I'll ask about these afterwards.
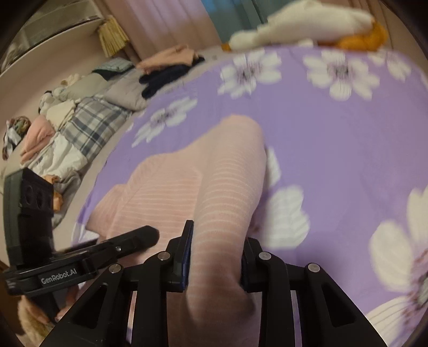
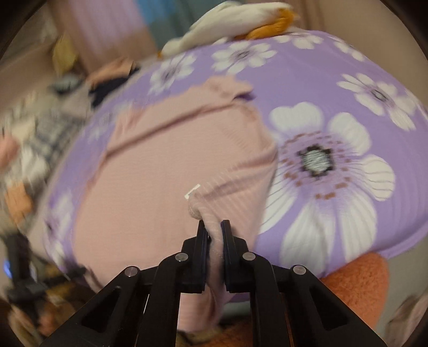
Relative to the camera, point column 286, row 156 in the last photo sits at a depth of 0.18 meters.
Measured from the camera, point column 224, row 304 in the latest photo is 0.11 meters away.
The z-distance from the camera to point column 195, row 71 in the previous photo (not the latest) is 0.58 meters.
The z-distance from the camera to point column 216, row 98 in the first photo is 0.46 meters.
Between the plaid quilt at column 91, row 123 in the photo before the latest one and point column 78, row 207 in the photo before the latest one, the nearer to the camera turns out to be point column 78, row 207 in the photo before the latest one.
